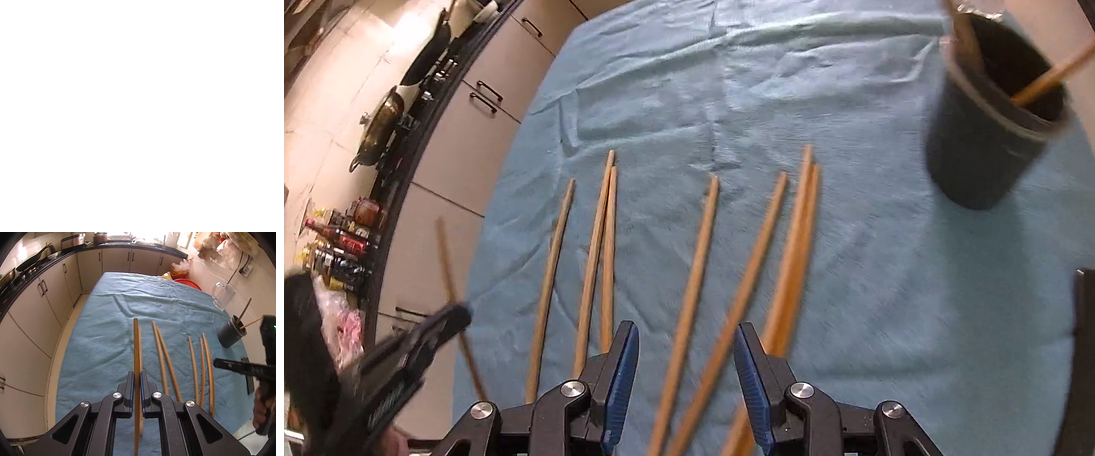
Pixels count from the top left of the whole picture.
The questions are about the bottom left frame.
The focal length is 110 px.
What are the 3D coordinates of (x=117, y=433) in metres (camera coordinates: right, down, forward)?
(-0.035, 0.155, 0.140)

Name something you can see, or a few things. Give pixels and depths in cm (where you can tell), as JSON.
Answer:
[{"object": "dark round holder", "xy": [230, 334]}, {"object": "glass mug", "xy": [222, 295]}, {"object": "blue cloth", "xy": [107, 339], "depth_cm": 23.3}, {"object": "red basin", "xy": [188, 282], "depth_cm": 77.2}, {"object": "wooden chopstick", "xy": [136, 346], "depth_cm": 13.8}]

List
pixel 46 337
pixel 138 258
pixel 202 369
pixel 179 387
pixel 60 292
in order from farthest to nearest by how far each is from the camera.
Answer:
pixel 138 258
pixel 60 292
pixel 46 337
pixel 202 369
pixel 179 387

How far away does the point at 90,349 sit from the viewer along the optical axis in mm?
213

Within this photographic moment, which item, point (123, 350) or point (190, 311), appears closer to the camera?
point (123, 350)

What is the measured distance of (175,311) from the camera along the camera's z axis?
0.323 metres

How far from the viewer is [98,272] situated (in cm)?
113.4

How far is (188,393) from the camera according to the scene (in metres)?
0.196

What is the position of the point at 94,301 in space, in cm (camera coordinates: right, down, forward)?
(-13.2, -14.3, 29.2)

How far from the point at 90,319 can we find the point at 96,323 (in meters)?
0.023

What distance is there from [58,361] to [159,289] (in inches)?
42.82

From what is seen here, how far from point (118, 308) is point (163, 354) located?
176 millimetres

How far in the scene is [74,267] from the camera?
0.889m

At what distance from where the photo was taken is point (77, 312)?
3.959 ft

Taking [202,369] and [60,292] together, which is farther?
[60,292]

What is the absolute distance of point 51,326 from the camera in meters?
0.782

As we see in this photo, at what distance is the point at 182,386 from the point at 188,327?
0.181 metres

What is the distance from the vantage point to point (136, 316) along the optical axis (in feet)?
0.924
